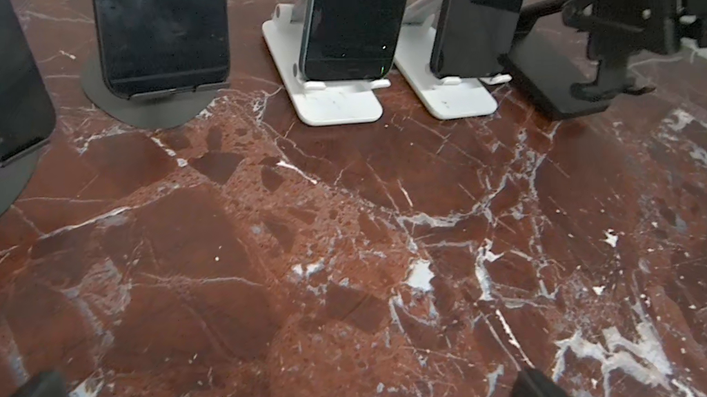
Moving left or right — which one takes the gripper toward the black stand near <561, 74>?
right
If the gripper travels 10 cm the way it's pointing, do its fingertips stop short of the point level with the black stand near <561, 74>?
yes
